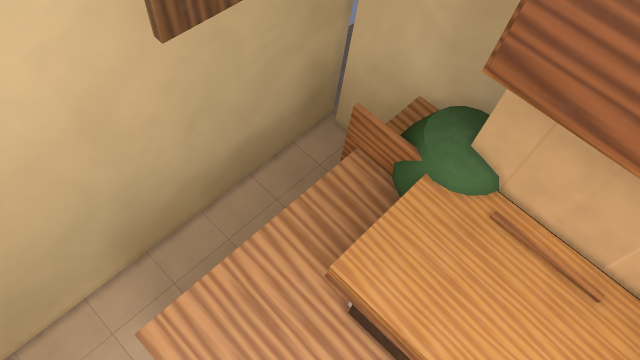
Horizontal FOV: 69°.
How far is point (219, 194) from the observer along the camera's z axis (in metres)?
2.659

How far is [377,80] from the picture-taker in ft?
8.202

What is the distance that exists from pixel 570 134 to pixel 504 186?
1.226ft

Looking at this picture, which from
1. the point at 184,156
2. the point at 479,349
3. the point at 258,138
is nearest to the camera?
the point at 479,349

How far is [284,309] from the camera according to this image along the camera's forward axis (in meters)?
1.655

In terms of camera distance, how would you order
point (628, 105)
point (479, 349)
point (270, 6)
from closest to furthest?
1. point (628, 105)
2. point (479, 349)
3. point (270, 6)

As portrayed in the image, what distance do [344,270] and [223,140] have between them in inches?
42.14

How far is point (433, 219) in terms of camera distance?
1.672m

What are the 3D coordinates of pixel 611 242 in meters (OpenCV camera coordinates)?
(0.964, 0.207, 1.537)

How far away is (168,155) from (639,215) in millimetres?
1766

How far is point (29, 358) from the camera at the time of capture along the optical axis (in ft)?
7.040

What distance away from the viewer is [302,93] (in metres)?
2.605

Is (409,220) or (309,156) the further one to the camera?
(309,156)

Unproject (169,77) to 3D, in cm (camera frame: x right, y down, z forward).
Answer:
(-56.0, -38.1, 172.9)

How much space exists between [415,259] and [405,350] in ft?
0.971

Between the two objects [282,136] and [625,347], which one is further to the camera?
[282,136]

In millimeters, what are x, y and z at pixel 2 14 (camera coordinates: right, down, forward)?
(-783, -408, 1147)

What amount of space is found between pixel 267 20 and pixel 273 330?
48.60 inches

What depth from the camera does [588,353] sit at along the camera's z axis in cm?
147.4

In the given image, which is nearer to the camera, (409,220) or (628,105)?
(628,105)

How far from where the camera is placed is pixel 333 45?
2.508 metres

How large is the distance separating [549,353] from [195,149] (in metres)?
1.637

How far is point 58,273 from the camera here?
2012 mm
